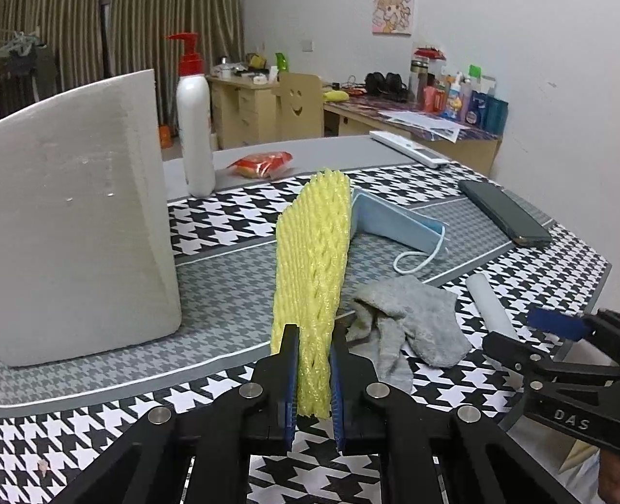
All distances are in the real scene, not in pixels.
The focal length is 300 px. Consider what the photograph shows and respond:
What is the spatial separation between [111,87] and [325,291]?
119 millimetres

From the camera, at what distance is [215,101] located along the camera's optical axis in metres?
2.40

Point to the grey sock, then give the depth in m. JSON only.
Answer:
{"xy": [407, 324], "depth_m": 0.178}

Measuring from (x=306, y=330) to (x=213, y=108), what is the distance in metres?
2.94

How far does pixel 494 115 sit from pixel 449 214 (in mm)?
894

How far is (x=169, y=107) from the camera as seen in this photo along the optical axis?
291.0cm

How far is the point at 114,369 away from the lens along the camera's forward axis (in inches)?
5.89

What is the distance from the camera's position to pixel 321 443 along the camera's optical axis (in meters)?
0.13

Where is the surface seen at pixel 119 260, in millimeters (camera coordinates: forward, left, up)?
(129, 97, -4)

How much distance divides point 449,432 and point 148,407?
153mm

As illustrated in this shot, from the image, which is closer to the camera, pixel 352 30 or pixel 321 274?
pixel 321 274

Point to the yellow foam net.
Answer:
(312, 266)

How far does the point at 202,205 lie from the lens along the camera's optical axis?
1.047ft

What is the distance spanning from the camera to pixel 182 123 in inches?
10.92

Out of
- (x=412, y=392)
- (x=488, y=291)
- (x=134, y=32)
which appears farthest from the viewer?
(x=134, y=32)

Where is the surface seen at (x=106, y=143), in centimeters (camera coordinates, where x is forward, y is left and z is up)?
(9.7, 8.5, 4.5)

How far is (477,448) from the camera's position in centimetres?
4.9

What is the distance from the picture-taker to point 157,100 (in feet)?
9.17

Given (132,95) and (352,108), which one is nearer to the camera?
(132,95)
